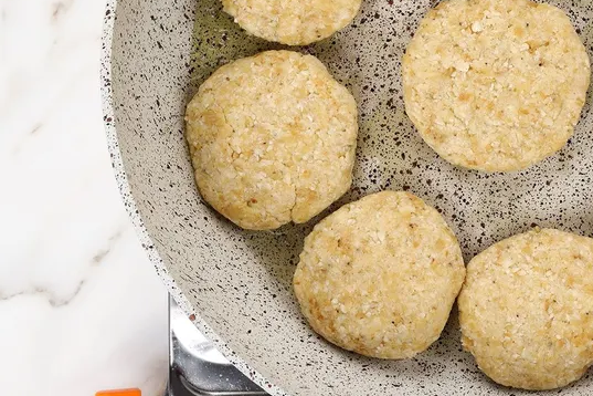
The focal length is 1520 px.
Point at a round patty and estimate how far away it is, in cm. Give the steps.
Location: (495, 80)
Edges: (404, 83), (588, 80)
Apparent size = √((588 − 404)² + (83 − 80)²) = 184 px
Actual size ≈ 6.4 cm
Distance = focal length × actual size ÷ apparent size = 1520 × 6.4 ÷ 184 = 52.9 cm
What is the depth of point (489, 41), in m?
0.53
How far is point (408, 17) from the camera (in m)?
0.55
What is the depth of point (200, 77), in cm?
52.9
